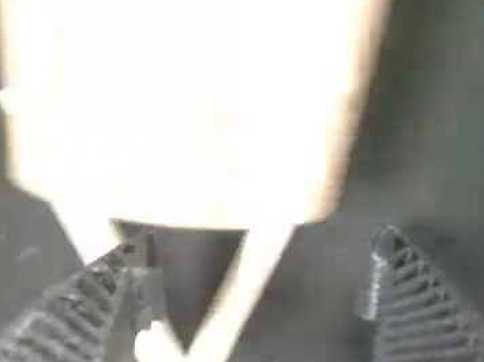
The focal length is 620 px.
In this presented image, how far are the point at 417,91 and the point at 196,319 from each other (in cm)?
7.2

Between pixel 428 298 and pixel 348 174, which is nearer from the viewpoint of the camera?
pixel 428 298

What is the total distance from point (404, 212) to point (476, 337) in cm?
4.8

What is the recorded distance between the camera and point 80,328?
100 millimetres

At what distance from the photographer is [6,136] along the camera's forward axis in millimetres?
137

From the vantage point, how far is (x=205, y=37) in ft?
0.351

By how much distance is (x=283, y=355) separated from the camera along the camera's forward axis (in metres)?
0.145

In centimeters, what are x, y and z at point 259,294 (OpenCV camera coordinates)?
(0.4, 2.6, 14.3)

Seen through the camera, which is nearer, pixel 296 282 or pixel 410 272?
pixel 410 272

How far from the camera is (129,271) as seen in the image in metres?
0.116

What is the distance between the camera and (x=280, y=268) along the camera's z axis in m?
0.143

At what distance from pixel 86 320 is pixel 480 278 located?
92mm

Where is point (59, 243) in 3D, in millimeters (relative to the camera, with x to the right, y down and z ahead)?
(-42, 14, 140)

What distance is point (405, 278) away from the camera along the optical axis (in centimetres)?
11.4

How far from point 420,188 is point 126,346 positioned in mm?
75

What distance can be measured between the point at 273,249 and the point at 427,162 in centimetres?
4.0

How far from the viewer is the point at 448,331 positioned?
0.101 m

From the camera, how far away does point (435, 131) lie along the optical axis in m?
0.142

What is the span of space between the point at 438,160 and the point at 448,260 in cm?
2.3

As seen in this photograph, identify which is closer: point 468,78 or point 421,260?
point 421,260

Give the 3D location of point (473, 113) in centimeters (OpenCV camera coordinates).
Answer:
(5.2, -1.5, 14.2)
